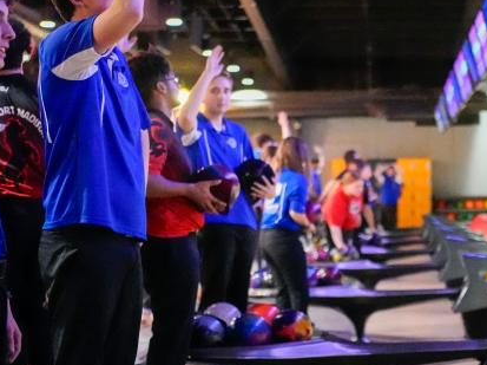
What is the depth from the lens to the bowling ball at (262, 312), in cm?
466.0
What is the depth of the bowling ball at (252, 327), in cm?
415.2
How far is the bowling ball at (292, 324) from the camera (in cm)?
436.7
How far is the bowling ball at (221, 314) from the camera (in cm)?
426.2
